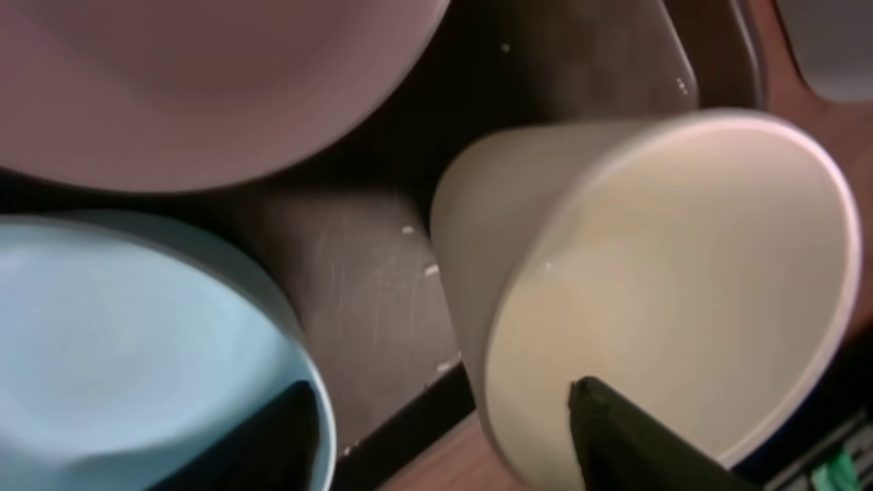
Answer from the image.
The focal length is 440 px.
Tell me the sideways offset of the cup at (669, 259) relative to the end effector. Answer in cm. It comes to 5.8 centimeters right.
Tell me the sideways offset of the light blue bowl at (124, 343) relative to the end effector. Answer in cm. It comes to 9.4 centimeters left.
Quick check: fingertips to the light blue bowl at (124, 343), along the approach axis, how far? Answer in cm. 3.4 centimeters along the approach axis.
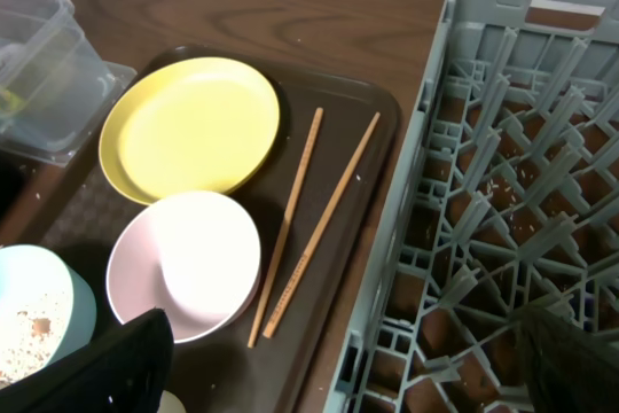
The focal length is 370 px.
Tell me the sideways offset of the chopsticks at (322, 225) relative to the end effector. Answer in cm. It comes to 1.4 centimeters left.
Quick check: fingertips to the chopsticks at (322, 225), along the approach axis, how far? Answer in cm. 22.5 centimeters along the approach axis.
